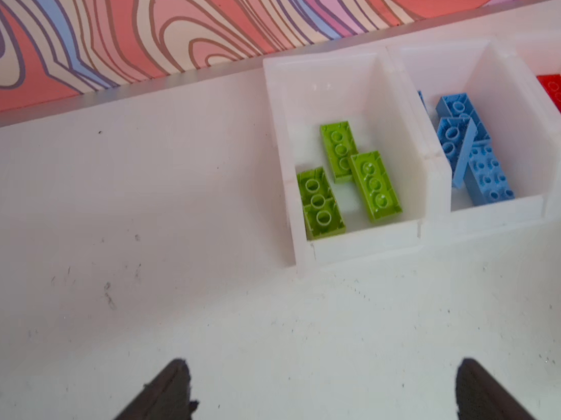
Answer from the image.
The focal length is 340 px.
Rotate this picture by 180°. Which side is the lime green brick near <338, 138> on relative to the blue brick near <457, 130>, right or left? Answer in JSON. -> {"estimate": "right"}
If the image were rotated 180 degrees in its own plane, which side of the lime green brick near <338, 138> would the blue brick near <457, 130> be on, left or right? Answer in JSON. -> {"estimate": "left"}
